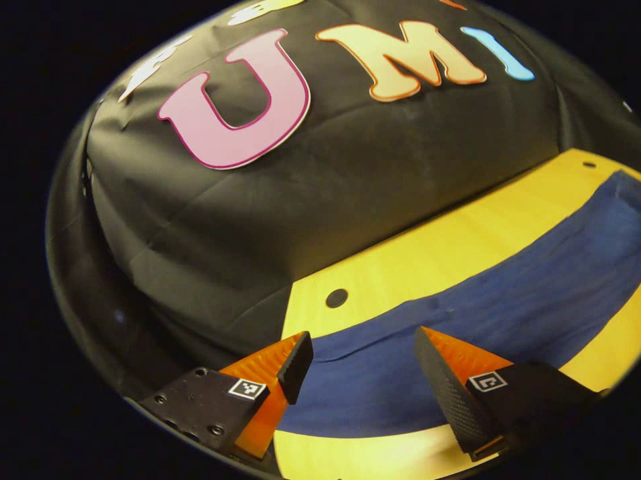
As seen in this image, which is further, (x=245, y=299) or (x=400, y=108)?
(x=245, y=299)

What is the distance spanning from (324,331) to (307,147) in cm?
40.1

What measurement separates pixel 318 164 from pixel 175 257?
475mm

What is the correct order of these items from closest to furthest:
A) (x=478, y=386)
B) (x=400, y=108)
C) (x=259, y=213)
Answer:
(x=478, y=386), (x=400, y=108), (x=259, y=213)

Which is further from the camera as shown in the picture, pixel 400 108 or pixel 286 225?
pixel 286 225

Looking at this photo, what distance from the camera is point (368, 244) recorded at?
0.506 metres

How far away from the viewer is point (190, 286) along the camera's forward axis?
546 millimetres

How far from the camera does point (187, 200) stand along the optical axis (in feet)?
1.432

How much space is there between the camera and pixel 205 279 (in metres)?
0.548

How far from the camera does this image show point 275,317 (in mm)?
630

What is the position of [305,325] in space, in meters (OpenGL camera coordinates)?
(-0.037, -0.203, -0.416)

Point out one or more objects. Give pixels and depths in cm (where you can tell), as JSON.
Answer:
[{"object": "table", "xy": [426, 253], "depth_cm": 39.0}, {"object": "jeans", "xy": [500, 293]}]

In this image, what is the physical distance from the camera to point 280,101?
12.55 inches

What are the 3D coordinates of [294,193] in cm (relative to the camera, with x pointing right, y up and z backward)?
(-5.7, 11.1, -43.7)

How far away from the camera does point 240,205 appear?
1.485 ft

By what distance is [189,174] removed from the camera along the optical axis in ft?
1.324

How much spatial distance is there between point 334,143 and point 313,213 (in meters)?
0.177

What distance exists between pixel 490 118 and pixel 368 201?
39.7cm
